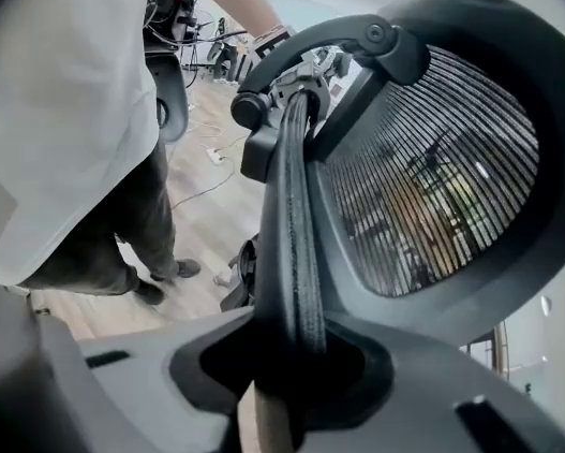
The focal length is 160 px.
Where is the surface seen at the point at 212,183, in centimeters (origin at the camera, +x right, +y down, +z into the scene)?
(-60.2, -37.5, 132.2)

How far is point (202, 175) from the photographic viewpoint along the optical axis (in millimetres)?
1315

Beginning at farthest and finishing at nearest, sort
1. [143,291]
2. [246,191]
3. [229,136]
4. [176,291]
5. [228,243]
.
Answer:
[229,136], [246,191], [228,243], [176,291], [143,291]

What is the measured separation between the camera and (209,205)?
120.5 cm

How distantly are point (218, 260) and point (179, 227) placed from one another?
36.0cm

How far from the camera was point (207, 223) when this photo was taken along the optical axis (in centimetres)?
112.5

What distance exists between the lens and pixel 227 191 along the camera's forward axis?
134.3 cm

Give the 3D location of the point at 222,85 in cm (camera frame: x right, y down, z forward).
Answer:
(-123.3, -285.0, 258.1)

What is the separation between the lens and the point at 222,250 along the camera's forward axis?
1076 millimetres

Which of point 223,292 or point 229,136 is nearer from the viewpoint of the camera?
point 223,292

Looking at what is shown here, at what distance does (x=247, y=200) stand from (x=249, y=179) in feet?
0.857

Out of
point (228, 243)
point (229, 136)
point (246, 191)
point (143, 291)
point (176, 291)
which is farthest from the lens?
point (229, 136)

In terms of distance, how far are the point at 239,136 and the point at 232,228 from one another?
4.268ft

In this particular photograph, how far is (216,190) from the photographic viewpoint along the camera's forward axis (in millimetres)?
1298

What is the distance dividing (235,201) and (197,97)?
2162mm

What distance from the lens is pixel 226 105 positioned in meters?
2.159

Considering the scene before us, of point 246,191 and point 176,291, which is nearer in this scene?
point 176,291

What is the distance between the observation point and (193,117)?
1698mm

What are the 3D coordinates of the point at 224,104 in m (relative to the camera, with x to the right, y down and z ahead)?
(-0.924, -1.920, 2.148)

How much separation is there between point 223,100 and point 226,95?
319mm

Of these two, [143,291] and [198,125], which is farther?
[198,125]

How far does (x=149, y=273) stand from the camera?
0.802 meters

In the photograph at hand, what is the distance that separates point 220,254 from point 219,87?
10.797ft
